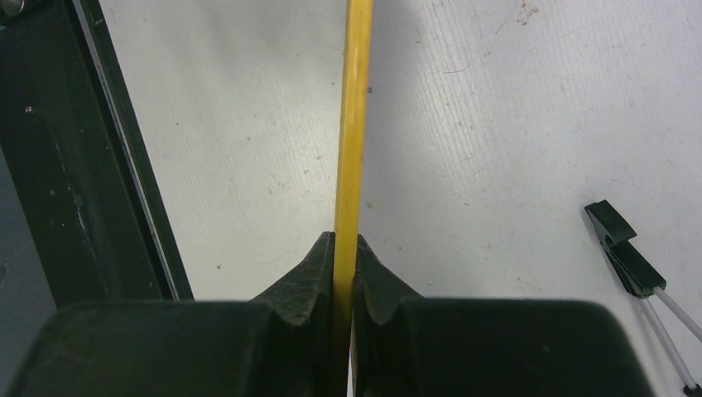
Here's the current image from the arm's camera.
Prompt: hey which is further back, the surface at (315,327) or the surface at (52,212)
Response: The surface at (52,212).

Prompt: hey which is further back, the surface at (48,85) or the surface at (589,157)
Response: The surface at (48,85).

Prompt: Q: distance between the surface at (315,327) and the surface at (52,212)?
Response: 42.9cm.

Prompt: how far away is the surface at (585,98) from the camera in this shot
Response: 25.8cm.

